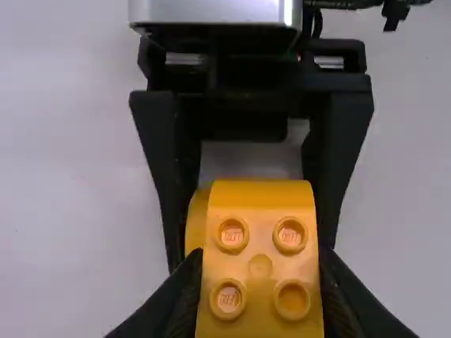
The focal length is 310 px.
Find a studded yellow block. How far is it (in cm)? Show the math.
Position in the image: (254, 227)
Endpoints: (203, 263), (317, 255)
Size in pixels = sqrt((317 - 203)^2 + (263 - 255)^2) = 114 px
Physical size: about 3.1 cm
Depth = focal length * physical size / size in pixels = 310 * 3.1 / 114 = 8.4 cm
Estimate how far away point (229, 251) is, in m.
0.08
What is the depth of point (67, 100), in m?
0.22
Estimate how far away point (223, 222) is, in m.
0.09
